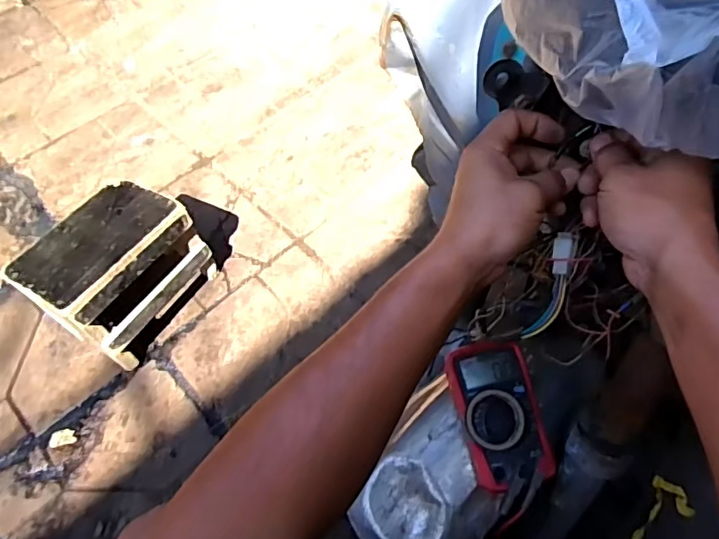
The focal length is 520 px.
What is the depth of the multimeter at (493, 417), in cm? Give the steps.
Opposite edges: (465, 345), (509, 491)
Actual size: about 14.4 cm
Size in pixels = sqrt((509 - 465)^2 + (491 - 345)^2) = 152 px
Depth = focal length * actual size / size in pixels = 520 * 14.4 / 152 = 49.3 cm
